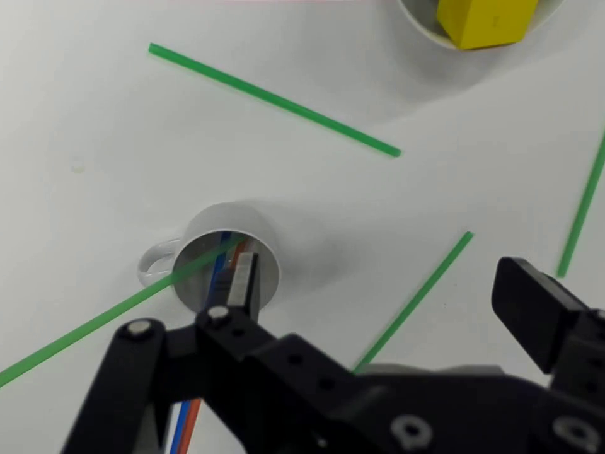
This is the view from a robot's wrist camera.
**the depth at the spot at pixel 247,27, in metres? Round it.**
0.38 meters

**What's the distance to the cup at 226,216 from the camera position, in metres? Round it. If something is missing from the image, reply "unknown".**
0.37 meters

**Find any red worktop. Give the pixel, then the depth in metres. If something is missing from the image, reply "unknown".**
unknown

**For the spot at pixel 81,321 and the spot at pixel 125,397, whose distance to the camera is larger?**
The spot at pixel 81,321

